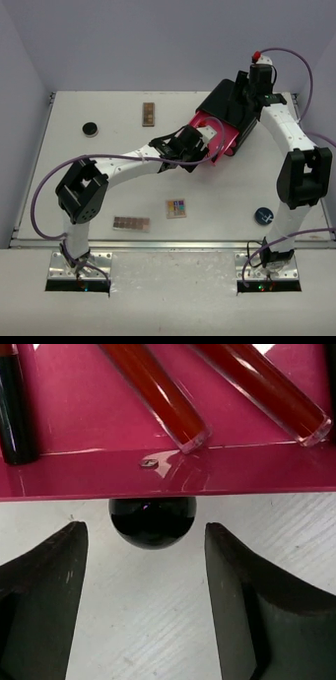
[request] How far do I shift left or right to line up with the pink drawer at pixel 167,478?
[reply] 0.008 m right
